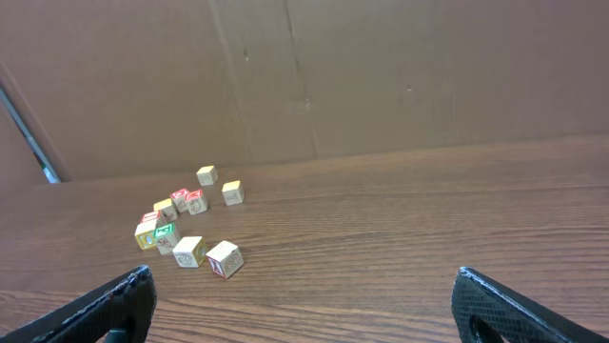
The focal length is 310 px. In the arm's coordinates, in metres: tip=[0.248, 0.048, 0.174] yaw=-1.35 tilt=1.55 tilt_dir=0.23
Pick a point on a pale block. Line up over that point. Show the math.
Pale block: at (188, 251)
Where the gripper would land: below the image
Error right in the image ≈ -0.185 m
Error up in the image ≈ 0.240 m
Image right, in the arm's axes = (cos(yaw), sin(yaw)) = (cos(-1.35), sin(-1.35)) = (0.219, -0.976)
Image up, in the arm's axes = (-sin(yaw), cos(yaw)) = (0.976, 0.219)
Move = error right × image right + error up × image up = -0.185 × (0.219, -0.976) + 0.240 × (0.976, 0.219) = (0.194, 0.233) m
Target = tip + move = (0.248, 0.048) + (0.194, 0.233) = (0.442, 0.281) m
Distance to move = √(0.194² + 0.233²) = 0.303 m
Lined up before the move (within 0.02 m)? 0.303 ≥ 0.02, so no
